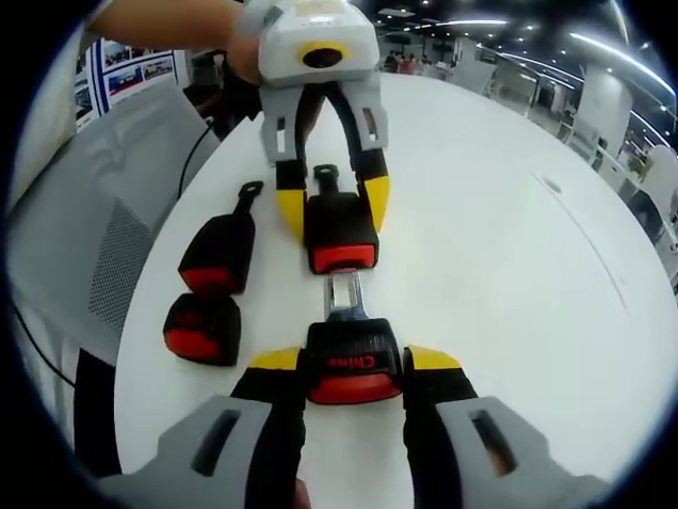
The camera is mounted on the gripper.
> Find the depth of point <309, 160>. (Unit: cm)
29.3 cm.
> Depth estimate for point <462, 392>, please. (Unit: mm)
It's roughly 62 mm from the lens.
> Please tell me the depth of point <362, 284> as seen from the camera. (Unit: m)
About 0.169 m.
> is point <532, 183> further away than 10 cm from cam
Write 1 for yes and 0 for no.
1
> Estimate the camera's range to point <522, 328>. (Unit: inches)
Roughly 5.4 in from the viewpoint.
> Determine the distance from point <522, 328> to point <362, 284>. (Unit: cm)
roughly 14.5 cm
